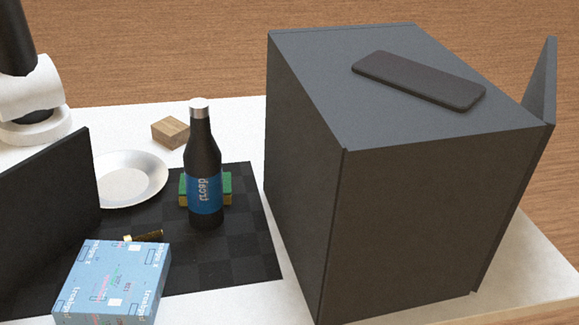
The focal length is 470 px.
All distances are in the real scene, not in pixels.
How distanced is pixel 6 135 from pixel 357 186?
77.0cm

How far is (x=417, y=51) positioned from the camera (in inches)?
26.76

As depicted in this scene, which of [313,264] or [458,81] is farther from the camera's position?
[313,264]

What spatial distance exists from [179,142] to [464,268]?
595mm

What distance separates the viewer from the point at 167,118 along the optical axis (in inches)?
39.30

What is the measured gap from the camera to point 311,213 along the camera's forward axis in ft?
2.006

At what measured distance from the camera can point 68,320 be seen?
0.628 m

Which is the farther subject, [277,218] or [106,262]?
[277,218]

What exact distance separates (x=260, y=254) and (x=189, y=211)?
0.137 m

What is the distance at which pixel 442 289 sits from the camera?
0.690 meters

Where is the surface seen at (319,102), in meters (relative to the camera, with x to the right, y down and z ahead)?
(0.035, -0.070, 0.548)

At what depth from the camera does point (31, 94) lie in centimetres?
91.2

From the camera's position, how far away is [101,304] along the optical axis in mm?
630

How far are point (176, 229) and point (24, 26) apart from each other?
48.5cm

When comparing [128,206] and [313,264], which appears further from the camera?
[128,206]

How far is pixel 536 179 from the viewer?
97.46 inches

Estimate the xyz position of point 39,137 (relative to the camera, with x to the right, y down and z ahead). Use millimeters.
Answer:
(-499, -51, 947)
